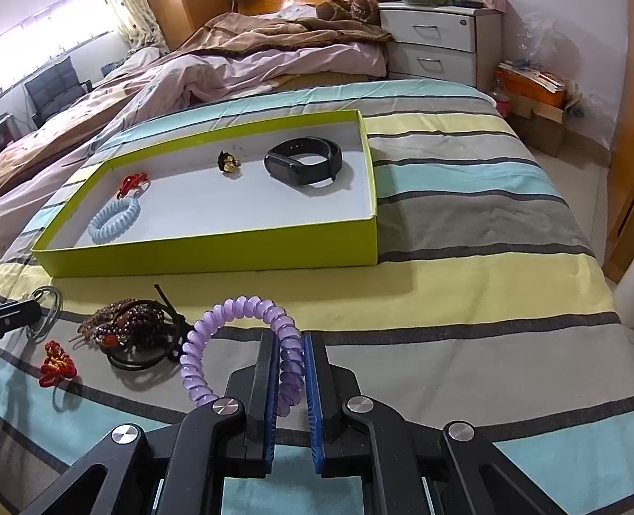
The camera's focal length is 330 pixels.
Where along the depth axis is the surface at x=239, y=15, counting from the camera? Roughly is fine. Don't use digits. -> one hundred seventy-three centimetres
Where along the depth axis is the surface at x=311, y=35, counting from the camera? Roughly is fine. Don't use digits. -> one hundred four centimetres
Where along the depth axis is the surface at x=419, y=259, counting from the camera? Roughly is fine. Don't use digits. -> eighteen centimetres
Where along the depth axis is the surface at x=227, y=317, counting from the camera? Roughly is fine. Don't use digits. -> fourteen centimetres
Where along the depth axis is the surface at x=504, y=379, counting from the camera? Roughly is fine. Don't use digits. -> twelve centimetres
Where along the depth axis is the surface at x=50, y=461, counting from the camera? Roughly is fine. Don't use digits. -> eleven centimetres
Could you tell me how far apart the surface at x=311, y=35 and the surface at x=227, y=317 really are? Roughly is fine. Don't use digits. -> one hundred twenty-six centimetres
